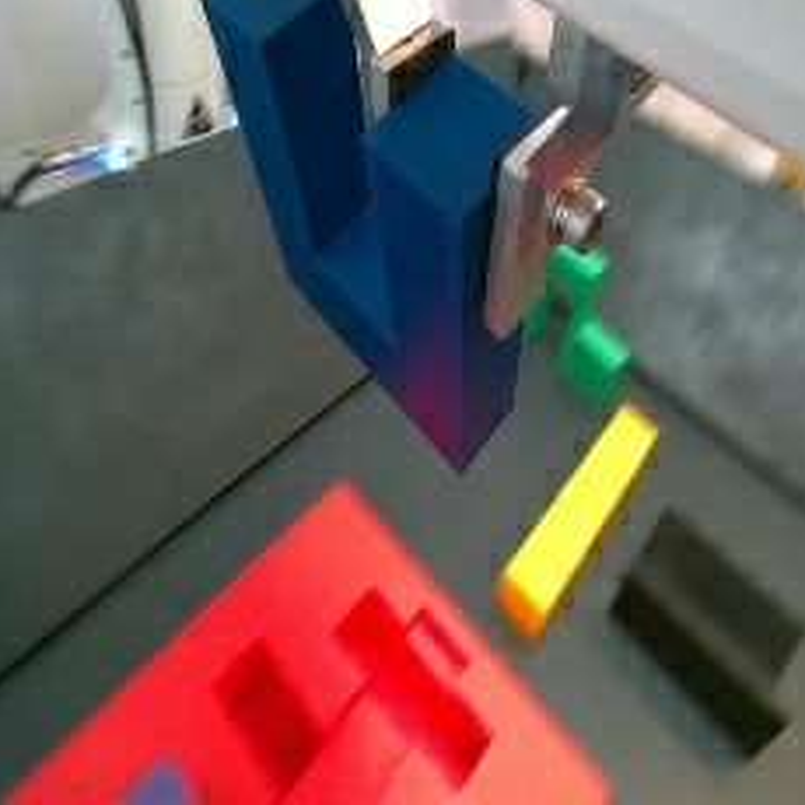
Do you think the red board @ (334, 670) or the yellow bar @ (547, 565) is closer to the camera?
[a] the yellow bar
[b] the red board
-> [b] the red board
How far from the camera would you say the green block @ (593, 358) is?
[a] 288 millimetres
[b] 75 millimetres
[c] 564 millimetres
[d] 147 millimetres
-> [c] 564 millimetres
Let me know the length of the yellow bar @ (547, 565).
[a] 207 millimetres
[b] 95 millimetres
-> [a] 207 millimetres
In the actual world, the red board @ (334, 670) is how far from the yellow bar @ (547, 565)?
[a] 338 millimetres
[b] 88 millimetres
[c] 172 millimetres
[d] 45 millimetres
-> [c] 172 millimetres
